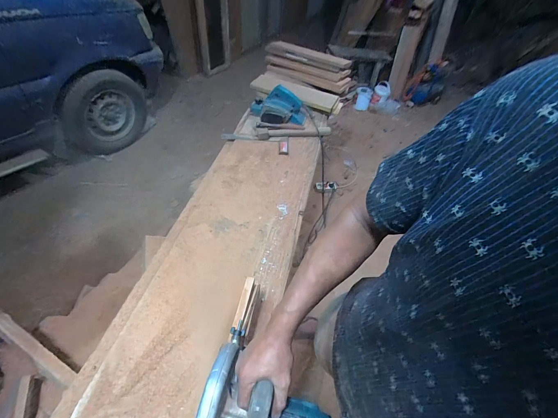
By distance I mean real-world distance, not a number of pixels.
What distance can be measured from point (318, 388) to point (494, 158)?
127.3cm

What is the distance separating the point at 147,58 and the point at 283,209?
225.4 centimetres

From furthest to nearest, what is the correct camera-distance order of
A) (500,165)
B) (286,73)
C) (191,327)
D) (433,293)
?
1. (286,73)
2. (191,327)
3. (433,293)
4. (500,165)

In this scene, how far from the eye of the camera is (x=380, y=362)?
12.92 inches

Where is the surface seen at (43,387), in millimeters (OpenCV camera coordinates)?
(-700, 531, 807)

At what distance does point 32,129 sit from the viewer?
1801 mm

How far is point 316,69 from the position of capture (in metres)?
1.566

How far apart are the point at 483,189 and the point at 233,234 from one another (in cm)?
76.8

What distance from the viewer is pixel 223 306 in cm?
76.1

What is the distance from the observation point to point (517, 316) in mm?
185

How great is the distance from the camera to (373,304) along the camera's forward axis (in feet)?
1.228

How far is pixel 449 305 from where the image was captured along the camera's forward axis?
22.7 cm

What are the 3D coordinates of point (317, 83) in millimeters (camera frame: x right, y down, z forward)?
(215, -710, 1538)

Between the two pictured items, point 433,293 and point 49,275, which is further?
point 49,275

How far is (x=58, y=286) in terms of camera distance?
1.559 metres

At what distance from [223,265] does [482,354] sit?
70.7 centimetres

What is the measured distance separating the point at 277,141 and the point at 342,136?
1.708 m

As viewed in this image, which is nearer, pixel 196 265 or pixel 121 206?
pixel 196 265

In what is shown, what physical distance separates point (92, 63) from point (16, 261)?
58.31 inches

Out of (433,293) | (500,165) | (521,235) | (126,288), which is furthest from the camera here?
(126,288)

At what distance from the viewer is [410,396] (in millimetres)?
281

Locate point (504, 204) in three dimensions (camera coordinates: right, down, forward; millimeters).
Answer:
(167, -3, 202)

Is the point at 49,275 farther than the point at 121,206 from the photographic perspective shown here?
No
